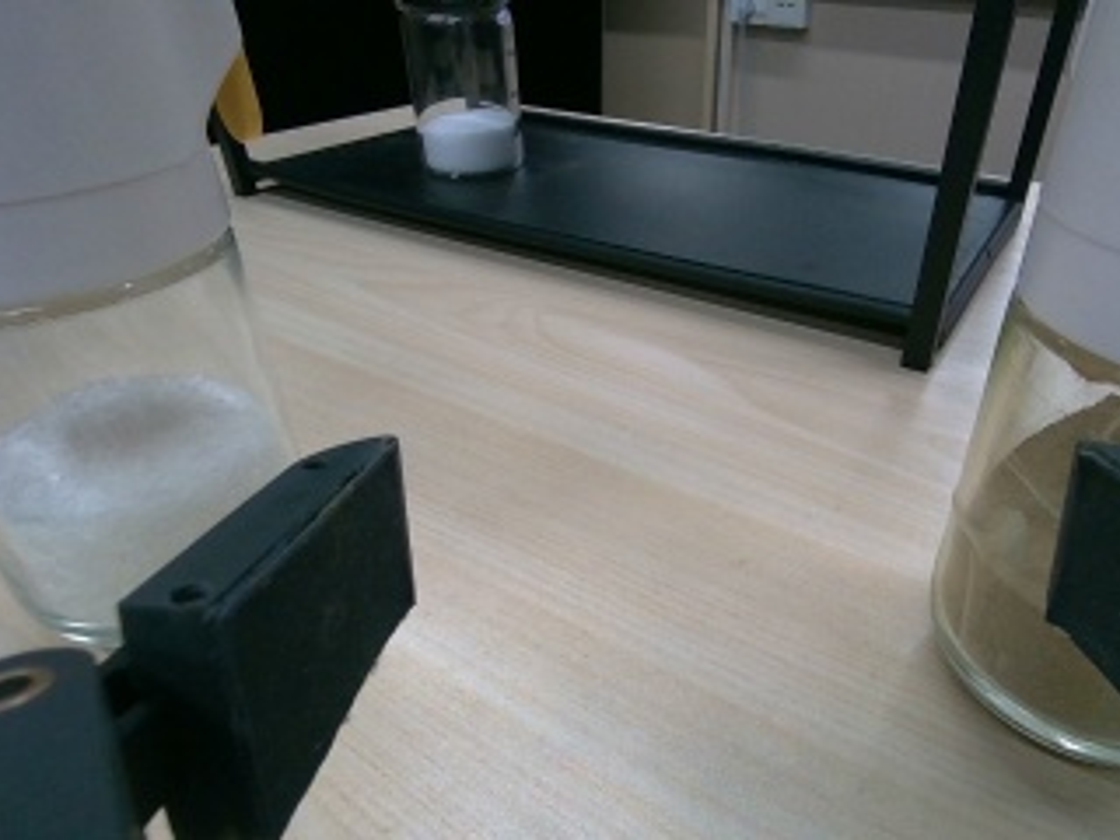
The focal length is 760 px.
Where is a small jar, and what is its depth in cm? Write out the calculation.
Location: (453, 152)
Opposite edges: (411, 92), (515, 79)
Size in pixels = √((515 − 411)² + (92 − 79)²) = 105 px
Real size ≈ 5.7 cm
Depth = focal length × real size / size in pixels = 760 × 5.7 / 105 = 41.3 cm
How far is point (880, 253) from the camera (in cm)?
33.7
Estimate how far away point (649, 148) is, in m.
0.49
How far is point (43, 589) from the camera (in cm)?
14.7
